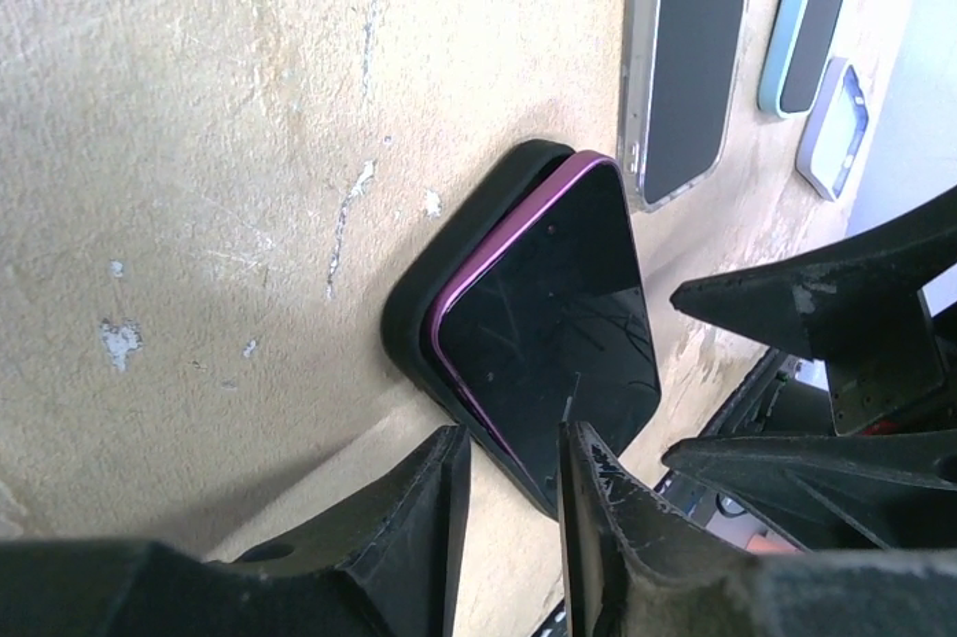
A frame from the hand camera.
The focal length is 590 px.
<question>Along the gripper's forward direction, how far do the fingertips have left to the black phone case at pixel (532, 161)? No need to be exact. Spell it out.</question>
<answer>Five centimetres.</answer>
